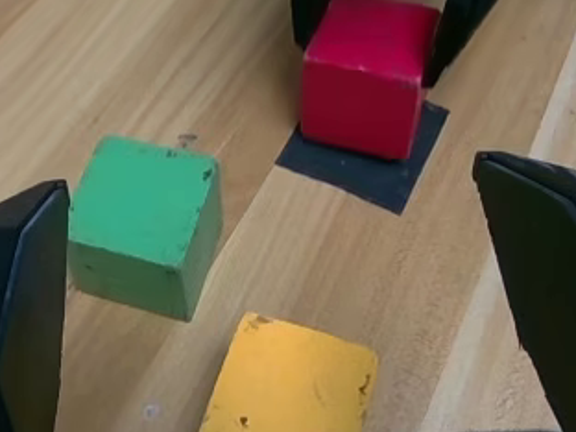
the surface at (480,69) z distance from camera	306 millimetres
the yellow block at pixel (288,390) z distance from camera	193 millimetres
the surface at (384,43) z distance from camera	251 millimetres
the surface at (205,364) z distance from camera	235 millimetres
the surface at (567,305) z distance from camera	102 millimetres
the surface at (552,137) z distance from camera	290 millimetres
